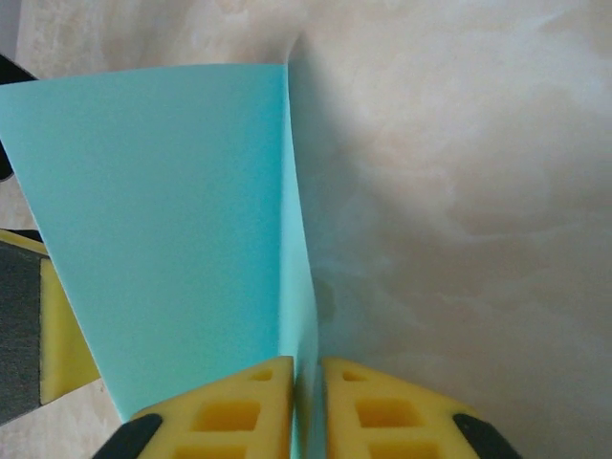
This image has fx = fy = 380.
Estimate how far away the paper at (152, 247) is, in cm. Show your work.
Real size ≈ 7.0 cm
Edge pixels: (53, 260), (303, 229)
Size in the image = √((303 - 53)² + (260 - 229)²) = 252 px
Depth = focal length × real size / size in the image = 380 × 7.0 / 252 = 10.6 cm
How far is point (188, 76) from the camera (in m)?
0.110
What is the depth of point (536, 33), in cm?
7.8
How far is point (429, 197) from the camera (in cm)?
9.1
